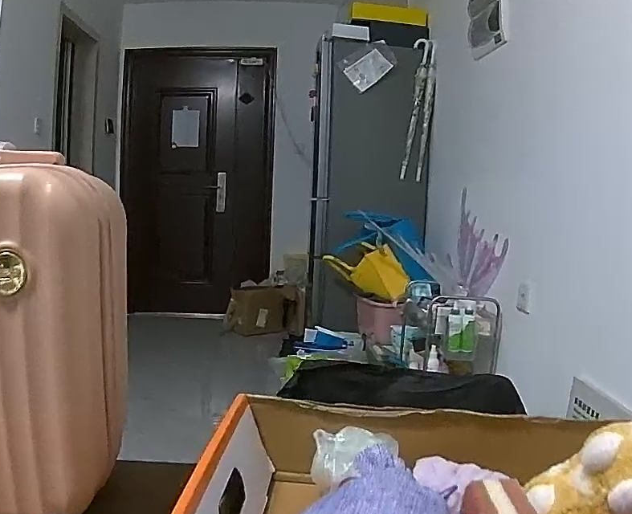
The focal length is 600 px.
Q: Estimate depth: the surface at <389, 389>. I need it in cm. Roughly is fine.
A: approximately 115 centimeters
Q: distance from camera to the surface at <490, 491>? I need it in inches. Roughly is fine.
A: approximately 12 inches
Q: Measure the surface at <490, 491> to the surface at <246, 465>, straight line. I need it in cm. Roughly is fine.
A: approximately 17 centimeters
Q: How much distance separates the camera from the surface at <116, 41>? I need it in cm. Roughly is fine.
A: approximately 429 centimeters
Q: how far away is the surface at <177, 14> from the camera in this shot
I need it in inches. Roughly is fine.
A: approximately 173 inches
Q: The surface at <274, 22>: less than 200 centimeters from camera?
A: no
